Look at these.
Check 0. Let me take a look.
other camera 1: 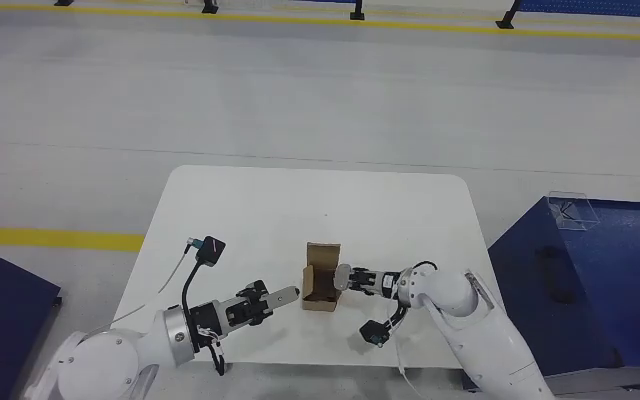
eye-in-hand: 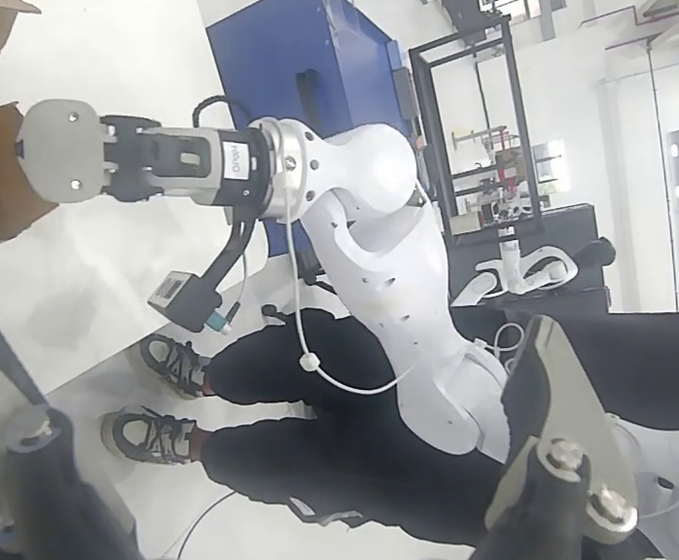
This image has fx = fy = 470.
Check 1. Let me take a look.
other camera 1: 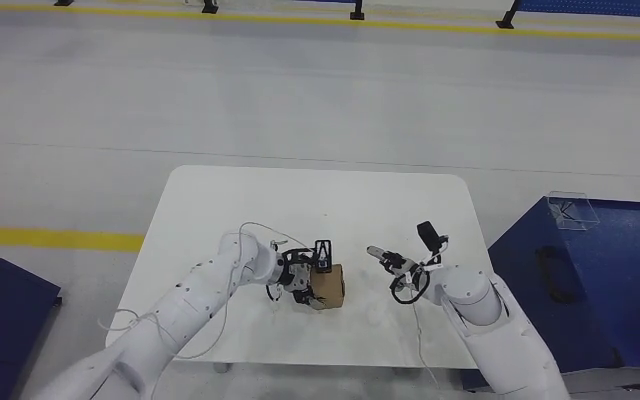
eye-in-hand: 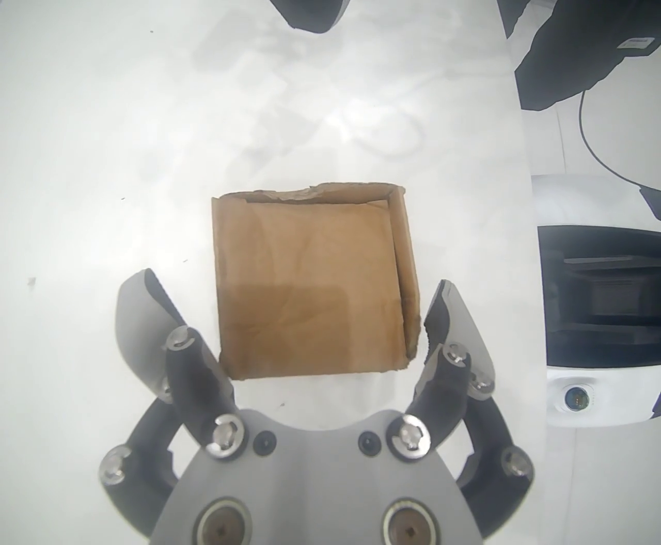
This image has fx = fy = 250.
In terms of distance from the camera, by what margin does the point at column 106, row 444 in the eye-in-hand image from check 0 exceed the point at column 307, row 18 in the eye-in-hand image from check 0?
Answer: Approximately 17.1 inches.
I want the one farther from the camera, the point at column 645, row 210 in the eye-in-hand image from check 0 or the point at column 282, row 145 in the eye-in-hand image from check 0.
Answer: The point at column 645, row 210 in the eye-in-hand image from check 0.
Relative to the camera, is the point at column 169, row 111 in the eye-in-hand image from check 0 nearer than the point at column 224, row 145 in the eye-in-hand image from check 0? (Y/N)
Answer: N.
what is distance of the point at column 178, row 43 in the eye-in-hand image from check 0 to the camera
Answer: Approximately 24.0 inches.
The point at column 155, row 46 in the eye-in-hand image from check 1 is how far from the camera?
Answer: Approximately 8.4 inches.
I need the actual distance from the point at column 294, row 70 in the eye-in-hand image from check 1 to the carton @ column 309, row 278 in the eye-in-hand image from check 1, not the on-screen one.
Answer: Approximately 8.0 inches.
